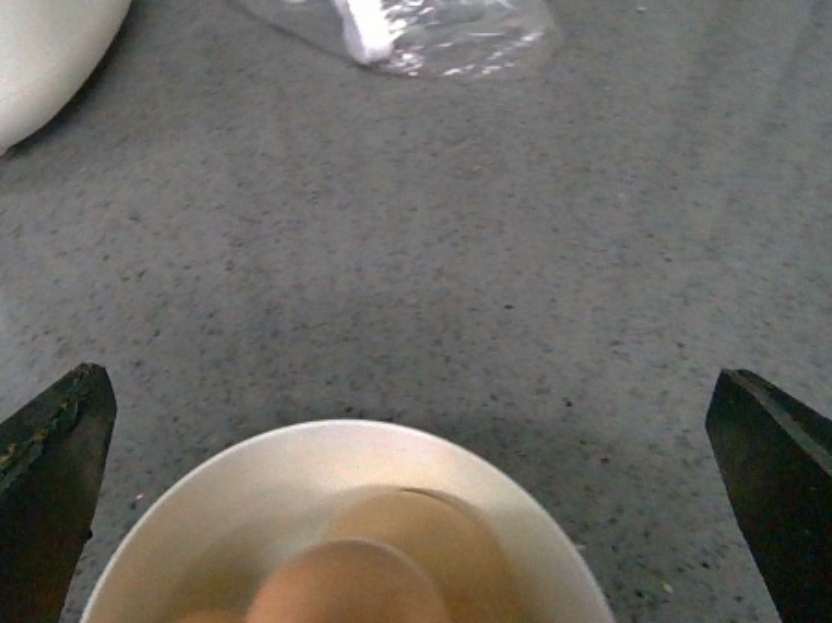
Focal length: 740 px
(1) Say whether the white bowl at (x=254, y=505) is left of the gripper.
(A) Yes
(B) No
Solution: A
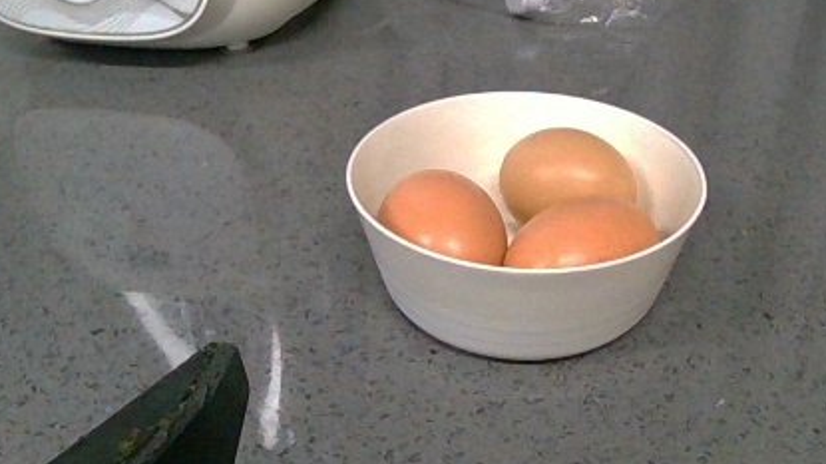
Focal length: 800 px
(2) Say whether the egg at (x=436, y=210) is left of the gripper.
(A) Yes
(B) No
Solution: A
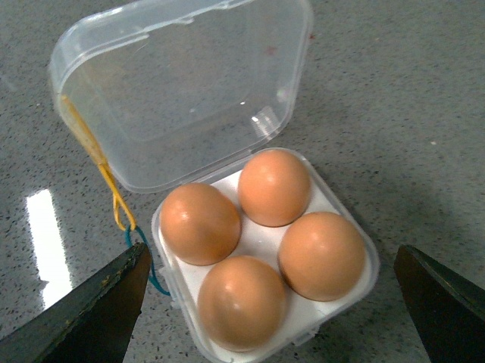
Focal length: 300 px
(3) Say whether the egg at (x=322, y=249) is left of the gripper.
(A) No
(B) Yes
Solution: A
